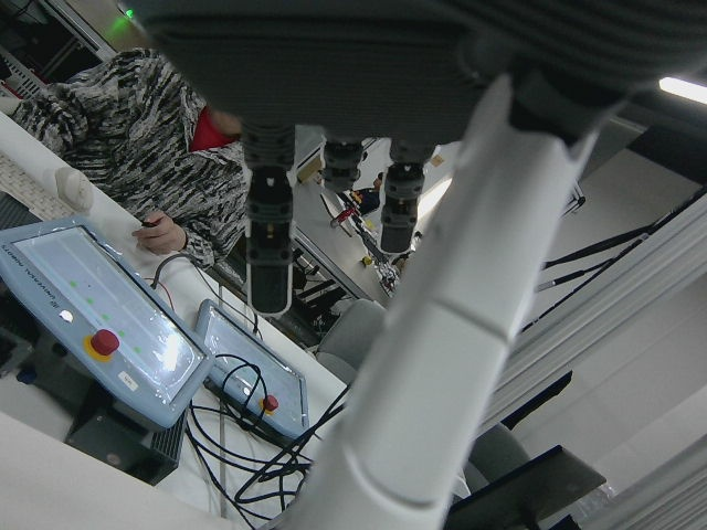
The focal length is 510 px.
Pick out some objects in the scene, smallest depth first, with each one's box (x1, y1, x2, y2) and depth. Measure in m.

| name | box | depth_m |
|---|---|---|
| white keyboard | [0, 153, 76, 221] | 0.815 |
| white computer mouse | [55, 167, 94, 212] | 0.945 |

